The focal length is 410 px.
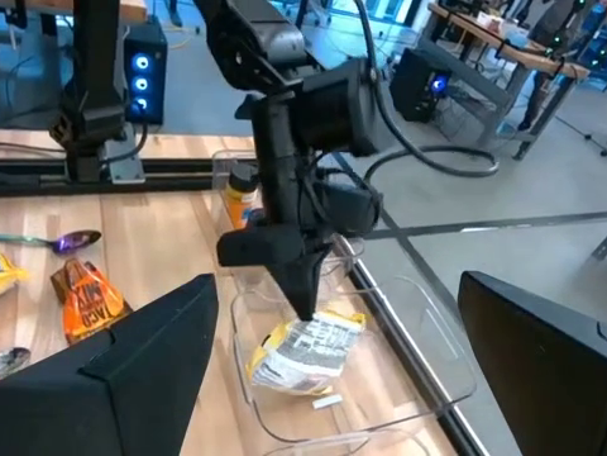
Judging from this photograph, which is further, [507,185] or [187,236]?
[507,185]

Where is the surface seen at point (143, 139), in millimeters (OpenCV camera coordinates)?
(-288, -158, 744)

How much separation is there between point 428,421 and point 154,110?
2.245 meters

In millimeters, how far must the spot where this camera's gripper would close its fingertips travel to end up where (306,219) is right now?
254

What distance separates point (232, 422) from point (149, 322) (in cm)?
42.2

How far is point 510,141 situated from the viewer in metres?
3.495

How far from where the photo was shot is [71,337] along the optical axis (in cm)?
46.7

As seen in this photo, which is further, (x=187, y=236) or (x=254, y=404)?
(x=187, y=236)

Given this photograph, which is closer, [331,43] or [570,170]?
[570,170]

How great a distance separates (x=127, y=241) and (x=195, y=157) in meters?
0.251

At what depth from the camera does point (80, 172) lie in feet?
2.068

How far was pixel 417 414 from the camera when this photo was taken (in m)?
0.513

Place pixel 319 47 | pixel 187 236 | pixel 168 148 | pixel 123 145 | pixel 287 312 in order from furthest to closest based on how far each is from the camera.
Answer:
pixel 319 47, pixel 168 148, pixel 123 145, pixel 187 236, pixel 287 312

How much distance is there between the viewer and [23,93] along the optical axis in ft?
7.152

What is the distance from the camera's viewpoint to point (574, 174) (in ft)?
11.823

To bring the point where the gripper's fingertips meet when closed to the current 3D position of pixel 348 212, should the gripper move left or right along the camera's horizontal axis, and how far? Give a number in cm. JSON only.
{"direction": "right", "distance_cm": 2.7}

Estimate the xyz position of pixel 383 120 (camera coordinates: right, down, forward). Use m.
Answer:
(0.065, -0.086, 0.332)

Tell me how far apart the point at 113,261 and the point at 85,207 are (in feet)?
0.401

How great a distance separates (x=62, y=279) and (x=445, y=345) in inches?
19.52

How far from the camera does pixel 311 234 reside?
369 mm

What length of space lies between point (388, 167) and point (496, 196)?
0.804 m

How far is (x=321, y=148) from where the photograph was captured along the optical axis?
0.348m

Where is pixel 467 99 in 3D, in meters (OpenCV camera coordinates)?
(1.370, -1.073, 3.402)

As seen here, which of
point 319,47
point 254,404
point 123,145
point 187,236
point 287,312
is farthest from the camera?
point 319,47

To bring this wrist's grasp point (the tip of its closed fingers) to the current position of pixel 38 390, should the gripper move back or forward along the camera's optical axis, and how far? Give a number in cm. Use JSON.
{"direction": "back", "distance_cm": 6.2}

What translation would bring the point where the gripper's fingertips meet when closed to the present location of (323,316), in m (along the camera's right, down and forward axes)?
(0.008, 0.073, 0.317)

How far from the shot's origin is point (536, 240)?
8.377 feet
